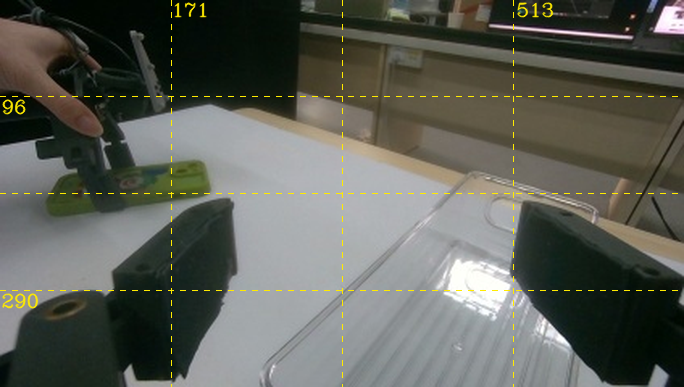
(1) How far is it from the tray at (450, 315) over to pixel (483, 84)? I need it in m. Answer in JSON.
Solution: {"result_m": 1.47}
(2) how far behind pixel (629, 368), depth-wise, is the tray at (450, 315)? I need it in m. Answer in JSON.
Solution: {"result_m": 0.19}
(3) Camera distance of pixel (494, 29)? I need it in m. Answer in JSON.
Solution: {"result_m": 1.71}
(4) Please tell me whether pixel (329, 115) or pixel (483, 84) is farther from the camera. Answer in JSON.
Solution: {"result": "pixel (329, 115)"}
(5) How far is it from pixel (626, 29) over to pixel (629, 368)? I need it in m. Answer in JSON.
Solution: {"result_m": 1.94}
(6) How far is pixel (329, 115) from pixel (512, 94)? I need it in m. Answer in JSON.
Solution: {"result_m": 1.59}
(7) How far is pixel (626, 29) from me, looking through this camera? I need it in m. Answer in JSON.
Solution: {"result_m": 1.46}
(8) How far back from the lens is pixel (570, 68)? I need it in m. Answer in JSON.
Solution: {"result_m": 1.28}
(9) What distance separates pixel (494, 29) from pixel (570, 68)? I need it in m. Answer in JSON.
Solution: {"result_m": 0.55}
